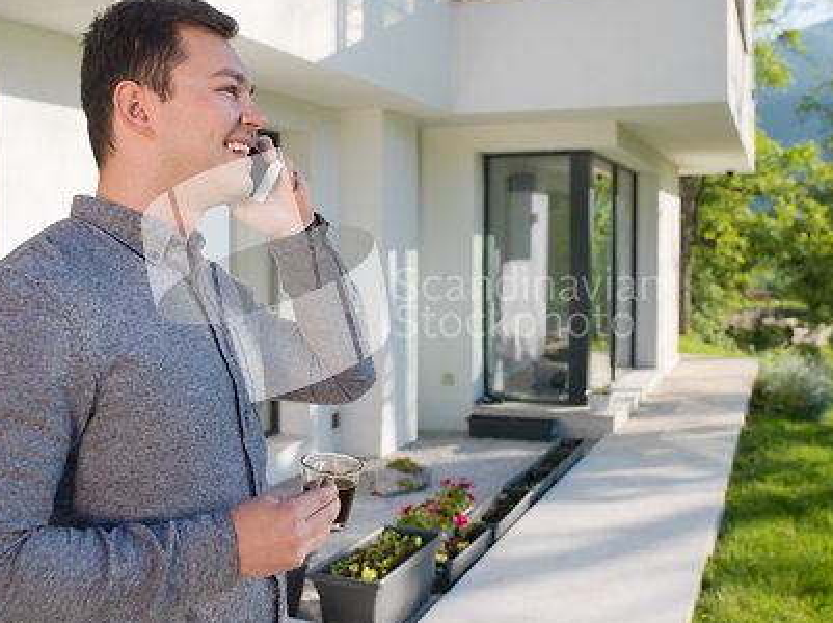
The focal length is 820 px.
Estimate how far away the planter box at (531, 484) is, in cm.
534.8
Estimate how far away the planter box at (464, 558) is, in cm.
375.4
